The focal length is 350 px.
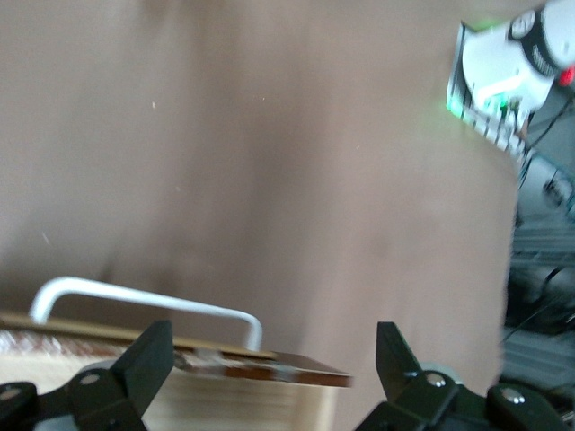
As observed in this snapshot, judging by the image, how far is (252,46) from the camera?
0.49 m

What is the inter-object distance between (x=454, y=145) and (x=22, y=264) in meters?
0.71

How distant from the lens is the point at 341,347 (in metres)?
0.53

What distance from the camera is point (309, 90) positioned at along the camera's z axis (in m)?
0.53

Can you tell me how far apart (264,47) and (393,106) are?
0.25 metres

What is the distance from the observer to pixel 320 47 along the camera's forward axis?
0.54m

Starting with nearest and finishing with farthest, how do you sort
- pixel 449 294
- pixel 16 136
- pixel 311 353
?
pixel 16 136
pixel 311 353
pixel 449 294

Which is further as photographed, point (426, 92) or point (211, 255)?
point (426, 92)

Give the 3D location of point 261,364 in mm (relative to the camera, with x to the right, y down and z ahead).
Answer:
(-20, 100, 240)

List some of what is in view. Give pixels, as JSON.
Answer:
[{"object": "handle", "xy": [153, 297]}]

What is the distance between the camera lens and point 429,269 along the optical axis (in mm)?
632

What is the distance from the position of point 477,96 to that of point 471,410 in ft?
2.50

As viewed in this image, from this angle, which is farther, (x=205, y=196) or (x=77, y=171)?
(x=205, y=196)

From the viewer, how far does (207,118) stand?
451mm

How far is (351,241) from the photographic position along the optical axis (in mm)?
552

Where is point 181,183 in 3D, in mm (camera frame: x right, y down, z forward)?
(-135, -44, 431)

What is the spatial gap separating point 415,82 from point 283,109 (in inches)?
11.65

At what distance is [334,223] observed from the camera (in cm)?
53.8
